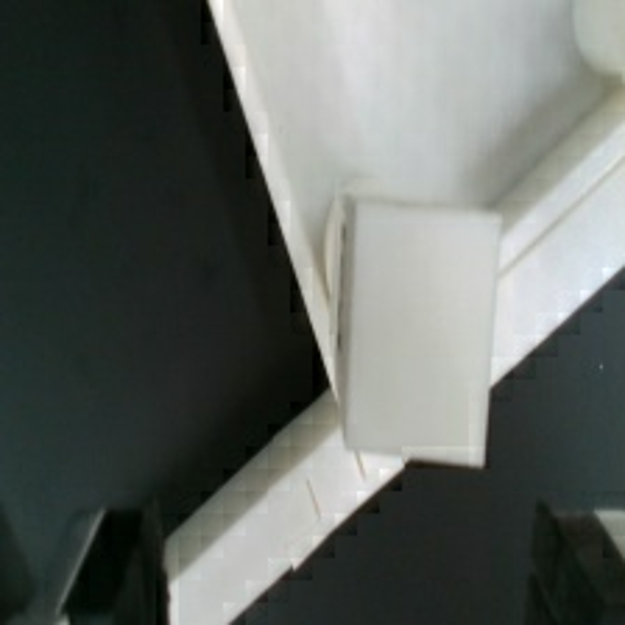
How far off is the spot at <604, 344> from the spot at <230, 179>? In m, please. Around 0.173 m.
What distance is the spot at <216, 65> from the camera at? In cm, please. Around 17.8 cm.
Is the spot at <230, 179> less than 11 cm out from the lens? No.
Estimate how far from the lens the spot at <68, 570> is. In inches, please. Around 2.7 in.
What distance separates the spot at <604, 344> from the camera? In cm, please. Around 20.2 cm.
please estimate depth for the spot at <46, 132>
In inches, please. Around 7.0 in.
